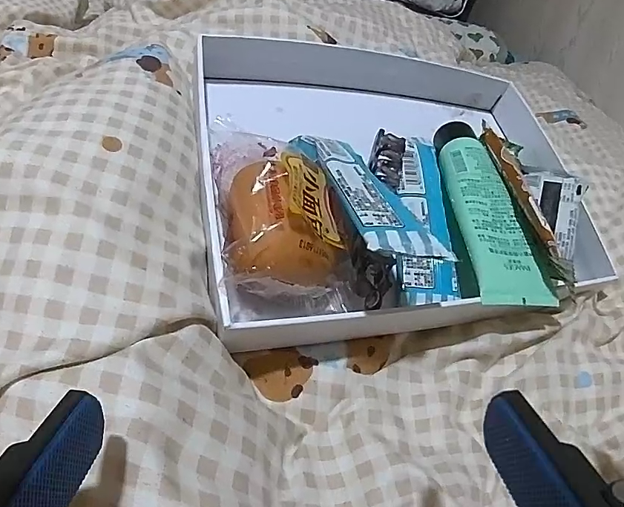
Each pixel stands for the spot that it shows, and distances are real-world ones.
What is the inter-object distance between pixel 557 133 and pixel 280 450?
0.536 metres

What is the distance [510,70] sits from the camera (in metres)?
0.744

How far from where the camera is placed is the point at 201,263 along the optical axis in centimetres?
20.4

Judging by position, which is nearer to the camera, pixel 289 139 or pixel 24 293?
pixel 24 293

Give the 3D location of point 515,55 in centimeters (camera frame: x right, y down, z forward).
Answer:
(58.4, -56.7, 112.4)

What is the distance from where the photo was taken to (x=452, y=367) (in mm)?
241

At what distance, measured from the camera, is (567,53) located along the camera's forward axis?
91.4 cm

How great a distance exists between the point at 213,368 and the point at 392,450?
0.300 feet

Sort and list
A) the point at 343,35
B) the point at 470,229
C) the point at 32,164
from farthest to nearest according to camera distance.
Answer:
the point at 343,35, the point at 470,229, the point at 32,164

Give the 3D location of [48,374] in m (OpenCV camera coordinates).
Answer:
(-0.095, 0.043, 0.141)

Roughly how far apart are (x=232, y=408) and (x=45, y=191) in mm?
124

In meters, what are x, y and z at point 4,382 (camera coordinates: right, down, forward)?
(-0.113, 0.047, 0.135)

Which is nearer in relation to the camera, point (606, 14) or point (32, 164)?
point (32, 164)

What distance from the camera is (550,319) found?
0.259 metres

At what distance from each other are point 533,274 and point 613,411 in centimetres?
10.4

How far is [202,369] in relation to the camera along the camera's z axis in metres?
0.170

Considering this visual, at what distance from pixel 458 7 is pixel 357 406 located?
4.336ft

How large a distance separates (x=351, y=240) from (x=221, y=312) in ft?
0.249

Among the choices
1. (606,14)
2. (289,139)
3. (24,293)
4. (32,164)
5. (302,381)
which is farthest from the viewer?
(606,14)

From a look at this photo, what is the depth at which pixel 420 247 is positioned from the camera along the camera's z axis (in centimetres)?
18.6

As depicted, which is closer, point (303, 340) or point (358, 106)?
point (303, 340)

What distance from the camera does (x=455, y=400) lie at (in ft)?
0.751

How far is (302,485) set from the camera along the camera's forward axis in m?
0.178
